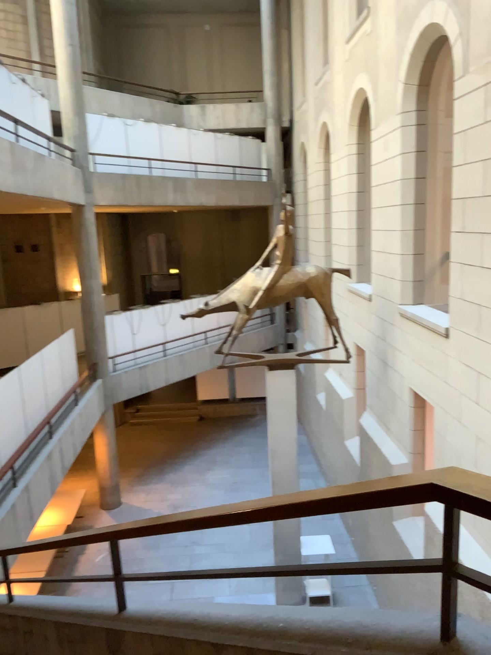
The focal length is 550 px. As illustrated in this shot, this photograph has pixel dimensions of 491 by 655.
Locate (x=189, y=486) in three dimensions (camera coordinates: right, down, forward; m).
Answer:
(-0.24, 0.72, 2.37)

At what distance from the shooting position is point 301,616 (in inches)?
69.2

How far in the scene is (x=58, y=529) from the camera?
321cm

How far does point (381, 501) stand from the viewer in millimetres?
1441

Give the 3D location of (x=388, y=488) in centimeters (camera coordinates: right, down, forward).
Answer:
(38, 44, 142)

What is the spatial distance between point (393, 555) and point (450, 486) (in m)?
0.42

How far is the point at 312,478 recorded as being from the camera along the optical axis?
6.60 ft

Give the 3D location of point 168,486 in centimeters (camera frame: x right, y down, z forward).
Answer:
(-34, 74, 245)

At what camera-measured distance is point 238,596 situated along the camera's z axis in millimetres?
2135

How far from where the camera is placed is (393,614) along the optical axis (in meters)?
1.61

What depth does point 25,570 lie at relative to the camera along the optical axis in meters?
3.52

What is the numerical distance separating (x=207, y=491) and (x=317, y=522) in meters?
0.62

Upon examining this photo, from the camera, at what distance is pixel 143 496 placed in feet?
8.09

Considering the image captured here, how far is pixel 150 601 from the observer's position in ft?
9.03
